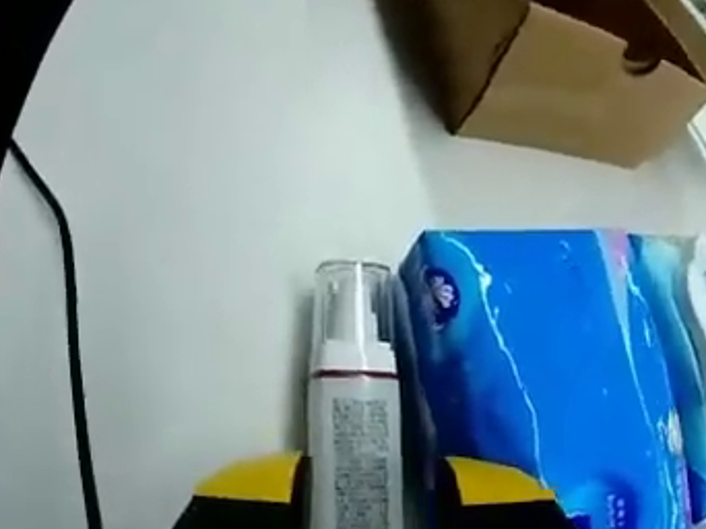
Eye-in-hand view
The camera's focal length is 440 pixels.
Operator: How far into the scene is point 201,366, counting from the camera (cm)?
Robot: About 15.2 centimetres.
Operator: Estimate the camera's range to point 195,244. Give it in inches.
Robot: About 6.8 inches.
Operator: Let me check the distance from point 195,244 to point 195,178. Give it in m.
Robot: About 0.034 metres.
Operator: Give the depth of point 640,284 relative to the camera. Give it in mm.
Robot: About 143 millimetres.
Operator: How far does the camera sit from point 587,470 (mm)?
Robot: About 106 millimetres.
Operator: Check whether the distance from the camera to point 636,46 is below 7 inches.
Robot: Nope.
